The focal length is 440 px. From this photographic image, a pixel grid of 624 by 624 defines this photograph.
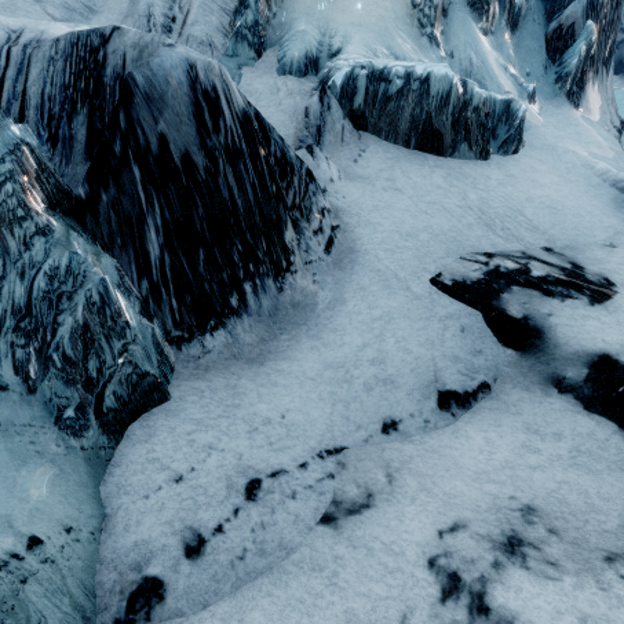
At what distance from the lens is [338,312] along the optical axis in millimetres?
5432

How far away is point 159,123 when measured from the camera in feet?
13.4

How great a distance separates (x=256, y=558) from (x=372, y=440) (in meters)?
1.54

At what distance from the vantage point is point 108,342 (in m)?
3.60

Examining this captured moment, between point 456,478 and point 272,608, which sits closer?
point 272,608

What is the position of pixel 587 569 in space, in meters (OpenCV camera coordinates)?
(1.98, 1.85, 3.05)

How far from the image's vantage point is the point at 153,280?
4307 millimetres

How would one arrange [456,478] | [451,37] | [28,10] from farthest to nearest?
[451,37], [28,10], [456,478]

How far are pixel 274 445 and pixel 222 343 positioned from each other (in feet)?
4.31

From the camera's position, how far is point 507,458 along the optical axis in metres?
4.04

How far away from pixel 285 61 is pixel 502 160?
4.87 metres

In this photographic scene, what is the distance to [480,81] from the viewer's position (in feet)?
36.2

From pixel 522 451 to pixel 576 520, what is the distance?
77 centimetres

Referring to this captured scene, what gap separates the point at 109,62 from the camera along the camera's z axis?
447 centimetres

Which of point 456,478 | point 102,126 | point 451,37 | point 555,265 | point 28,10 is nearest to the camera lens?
point 456,478

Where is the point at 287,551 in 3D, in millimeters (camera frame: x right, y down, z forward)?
(-193, 1884, 3342)

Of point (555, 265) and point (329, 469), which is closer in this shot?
point (329, 469)

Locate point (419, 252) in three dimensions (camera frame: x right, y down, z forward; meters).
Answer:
(1.54, -0.83, 6.37)

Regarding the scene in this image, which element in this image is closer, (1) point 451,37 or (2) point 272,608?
(2) point 272,608

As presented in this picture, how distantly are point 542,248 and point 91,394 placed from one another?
7.02m

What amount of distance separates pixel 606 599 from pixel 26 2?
37.3ft

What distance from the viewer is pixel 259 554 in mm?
3299

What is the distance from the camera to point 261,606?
3037 mm
